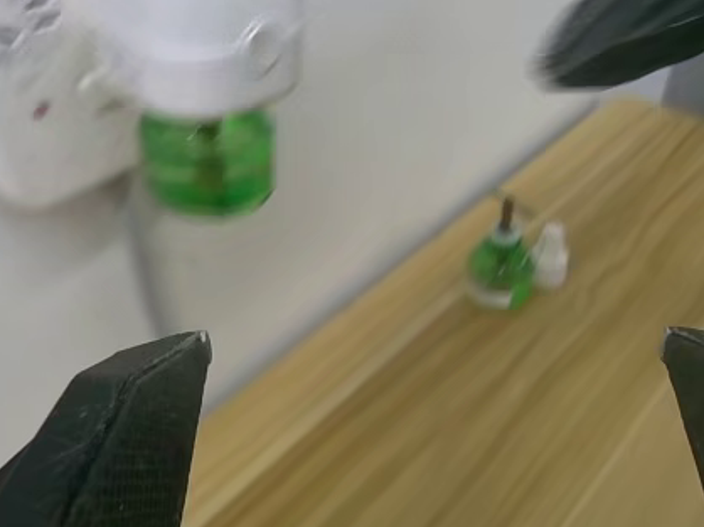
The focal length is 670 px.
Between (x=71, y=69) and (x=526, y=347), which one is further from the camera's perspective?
(x=526, y=347)

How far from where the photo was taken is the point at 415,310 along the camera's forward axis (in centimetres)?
43.4

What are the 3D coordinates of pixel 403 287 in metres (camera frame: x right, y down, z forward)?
(0.036, 0.016, 0.453)

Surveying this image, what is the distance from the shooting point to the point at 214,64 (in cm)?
17.5

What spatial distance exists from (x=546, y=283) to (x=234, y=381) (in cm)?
21.1

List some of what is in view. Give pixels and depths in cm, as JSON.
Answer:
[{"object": "small green bottle", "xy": [496, 265], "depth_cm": 41.7}]

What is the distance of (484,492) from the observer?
32.6cm

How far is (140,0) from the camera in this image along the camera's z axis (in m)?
0.165

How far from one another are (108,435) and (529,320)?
1.233 ft

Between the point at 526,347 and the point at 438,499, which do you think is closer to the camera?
the point at 438,499

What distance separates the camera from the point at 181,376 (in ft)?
0.283

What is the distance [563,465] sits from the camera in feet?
1.093

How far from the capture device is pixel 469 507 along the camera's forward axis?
0.320 m

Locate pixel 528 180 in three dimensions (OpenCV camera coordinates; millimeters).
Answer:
(144, -67, 538)

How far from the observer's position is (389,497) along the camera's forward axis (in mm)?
330

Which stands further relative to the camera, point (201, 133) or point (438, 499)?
point (438, 499)

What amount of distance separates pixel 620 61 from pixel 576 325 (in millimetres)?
275

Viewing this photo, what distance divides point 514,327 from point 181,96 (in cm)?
29.1
